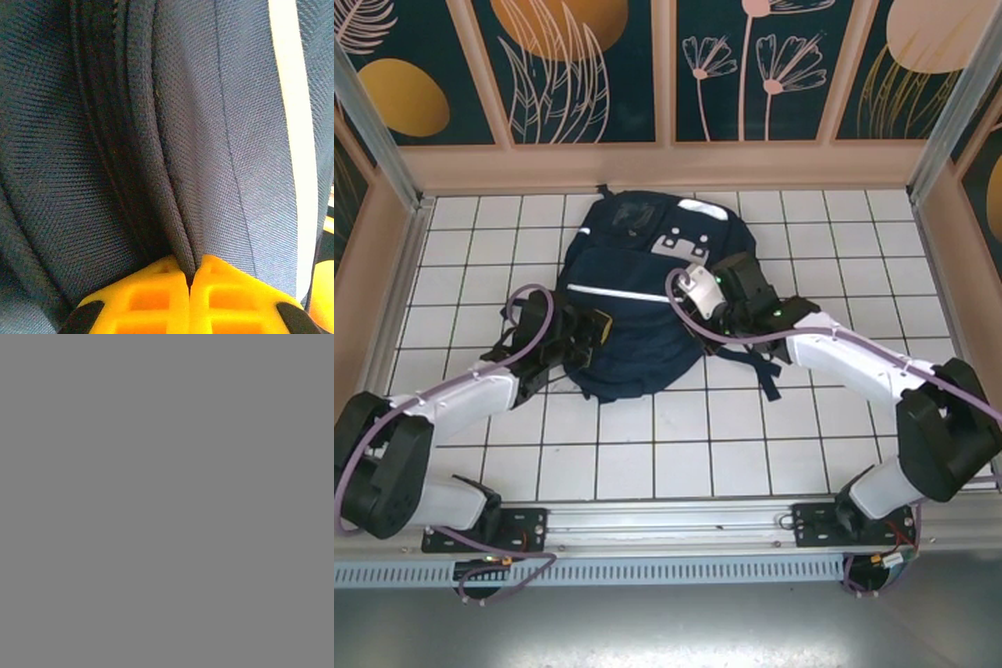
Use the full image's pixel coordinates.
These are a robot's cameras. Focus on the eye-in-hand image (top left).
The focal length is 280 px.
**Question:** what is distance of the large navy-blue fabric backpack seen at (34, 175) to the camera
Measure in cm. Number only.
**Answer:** 6.4

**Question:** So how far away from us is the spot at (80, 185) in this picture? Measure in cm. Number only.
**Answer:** 7.1

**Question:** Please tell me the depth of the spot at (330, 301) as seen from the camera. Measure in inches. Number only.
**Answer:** 26.0

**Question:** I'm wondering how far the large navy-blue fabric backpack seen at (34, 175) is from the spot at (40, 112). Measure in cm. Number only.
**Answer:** 1.4

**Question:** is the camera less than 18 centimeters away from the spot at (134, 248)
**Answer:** yes

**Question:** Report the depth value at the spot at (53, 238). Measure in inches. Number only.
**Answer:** 2.7

